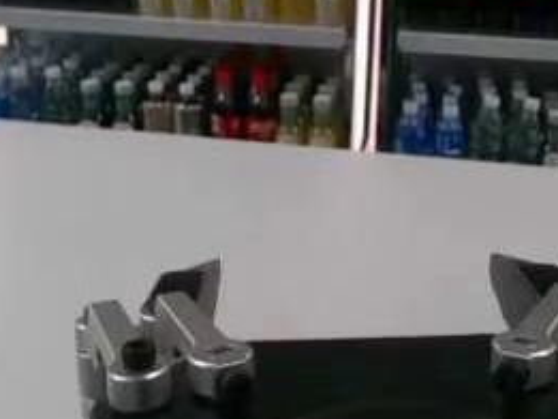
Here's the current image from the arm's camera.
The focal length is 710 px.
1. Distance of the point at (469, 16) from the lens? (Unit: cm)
134cm, roughly.
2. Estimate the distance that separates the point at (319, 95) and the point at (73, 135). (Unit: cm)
About 85cm, straight-line.
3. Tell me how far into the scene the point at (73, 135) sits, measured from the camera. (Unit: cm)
I'd estimate 67cm.
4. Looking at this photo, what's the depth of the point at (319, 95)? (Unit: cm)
The depth is 146cm.
